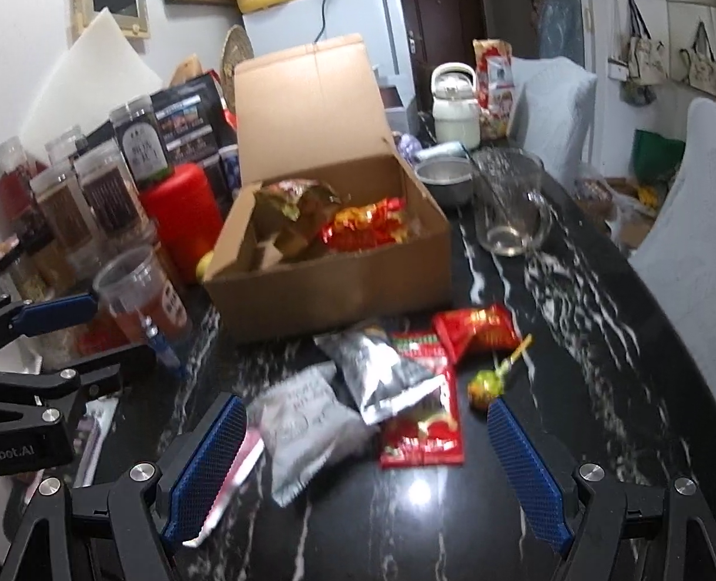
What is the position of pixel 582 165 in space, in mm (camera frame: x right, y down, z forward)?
(1336, -758, 1774)

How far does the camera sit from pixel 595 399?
9.56 inches

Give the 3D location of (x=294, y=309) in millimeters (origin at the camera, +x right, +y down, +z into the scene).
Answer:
(-61, 19, 345)

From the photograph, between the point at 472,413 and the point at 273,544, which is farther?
the point at 472,413

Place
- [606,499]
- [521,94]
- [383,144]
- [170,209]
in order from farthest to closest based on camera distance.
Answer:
[521,94]
[383,144]
[170,209]
[606,499]

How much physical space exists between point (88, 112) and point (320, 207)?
451 mm

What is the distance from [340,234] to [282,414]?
238mm

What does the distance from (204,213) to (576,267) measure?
476mm

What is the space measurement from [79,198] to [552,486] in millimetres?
480

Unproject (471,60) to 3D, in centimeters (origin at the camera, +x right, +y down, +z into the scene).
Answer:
(120.6, -248.8, 319.6)

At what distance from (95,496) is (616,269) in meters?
0.48

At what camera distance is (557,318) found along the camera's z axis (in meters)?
0.32

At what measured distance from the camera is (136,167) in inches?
14.58

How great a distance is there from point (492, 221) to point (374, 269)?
0.536 ft

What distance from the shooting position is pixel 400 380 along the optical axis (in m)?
0.26

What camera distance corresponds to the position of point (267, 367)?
1.123ft

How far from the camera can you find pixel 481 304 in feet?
1.17

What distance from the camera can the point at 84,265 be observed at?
348 millimetres

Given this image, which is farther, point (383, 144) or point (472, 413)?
point (383, 144)

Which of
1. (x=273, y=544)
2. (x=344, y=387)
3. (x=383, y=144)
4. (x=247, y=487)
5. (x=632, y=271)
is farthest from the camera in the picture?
(x=383, y=144)

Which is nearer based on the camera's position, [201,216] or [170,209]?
[170,209]

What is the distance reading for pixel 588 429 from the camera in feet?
0.74

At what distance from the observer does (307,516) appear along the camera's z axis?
8.70 inches
